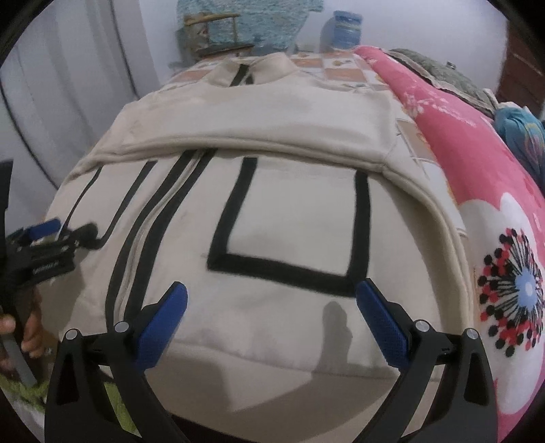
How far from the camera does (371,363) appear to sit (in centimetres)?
9.7

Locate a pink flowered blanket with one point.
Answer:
(477,163)

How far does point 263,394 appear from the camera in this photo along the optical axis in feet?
0.312

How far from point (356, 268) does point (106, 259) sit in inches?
8.11

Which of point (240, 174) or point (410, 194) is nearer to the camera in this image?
point (410, 194)

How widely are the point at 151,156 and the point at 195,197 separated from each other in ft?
0.358

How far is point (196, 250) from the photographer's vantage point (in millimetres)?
148

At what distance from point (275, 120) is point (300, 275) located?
0.549ft

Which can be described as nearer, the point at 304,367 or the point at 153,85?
the point at 304,367

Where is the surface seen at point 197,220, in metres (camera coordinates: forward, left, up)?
(0.163, 0.059, 0.004)

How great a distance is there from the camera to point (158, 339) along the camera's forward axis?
7.0 centimetres

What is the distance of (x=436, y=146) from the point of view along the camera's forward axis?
207mm

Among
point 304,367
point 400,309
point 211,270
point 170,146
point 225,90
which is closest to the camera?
point 400,309

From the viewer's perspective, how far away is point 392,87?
330 millimetres

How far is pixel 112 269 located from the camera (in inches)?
5.44

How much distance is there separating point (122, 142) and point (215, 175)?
17.8 cm

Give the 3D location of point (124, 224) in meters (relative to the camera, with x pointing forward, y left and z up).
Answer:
(0.157, 0.131, 0.000)

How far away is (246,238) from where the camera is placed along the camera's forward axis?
0.495ft
